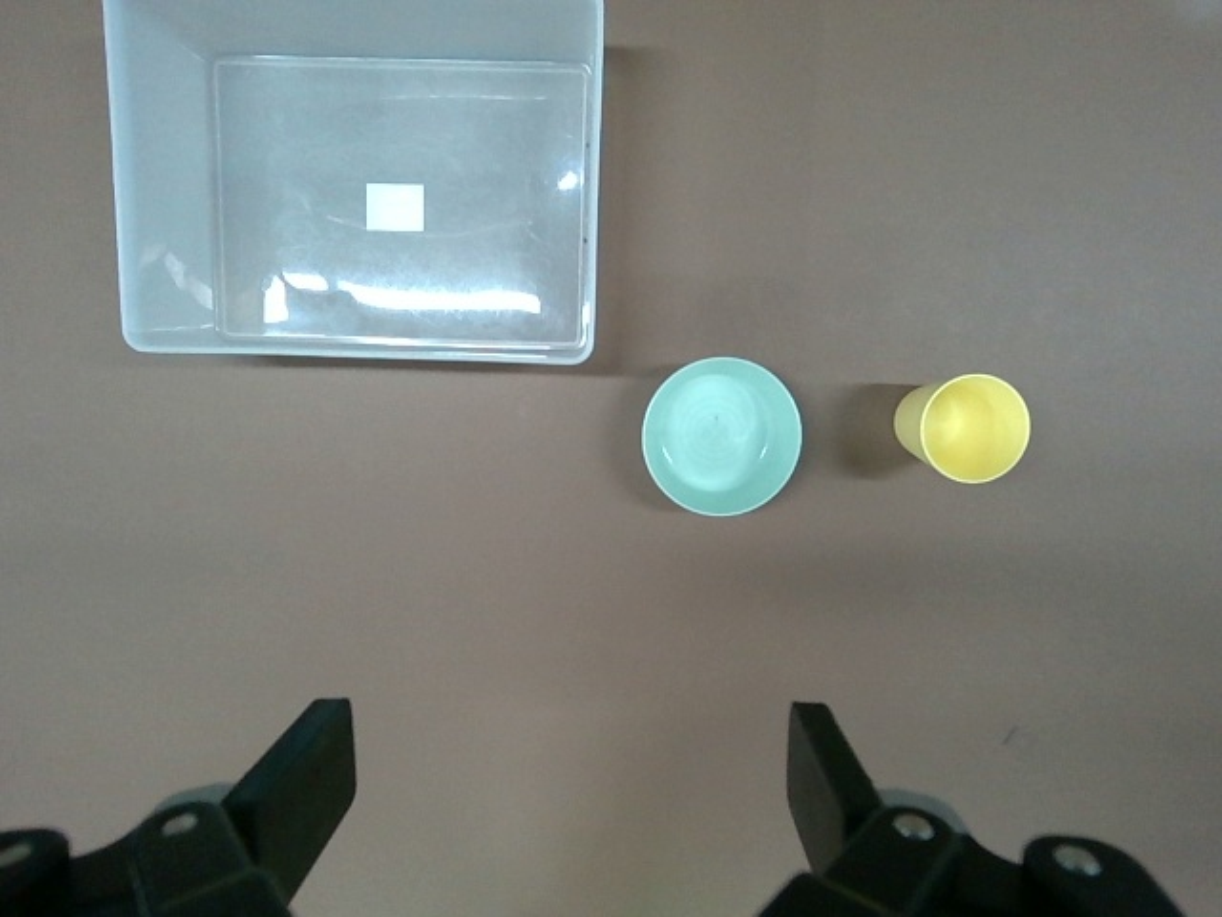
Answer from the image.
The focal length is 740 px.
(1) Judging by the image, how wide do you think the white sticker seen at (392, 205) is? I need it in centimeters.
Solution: Approximately 4.4 centimeters.
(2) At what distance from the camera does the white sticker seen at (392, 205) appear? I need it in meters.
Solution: Somewhere near 0.578 meters.
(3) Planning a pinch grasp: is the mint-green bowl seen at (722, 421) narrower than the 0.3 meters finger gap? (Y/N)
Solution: Y.
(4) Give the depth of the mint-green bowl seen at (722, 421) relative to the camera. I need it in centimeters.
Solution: Somewhere near 59.7 centimeters.
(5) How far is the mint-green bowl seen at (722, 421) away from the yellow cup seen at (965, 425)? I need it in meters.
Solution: 0.186 meters
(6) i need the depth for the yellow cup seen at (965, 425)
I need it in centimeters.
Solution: I'd say 57.0 centimeters.
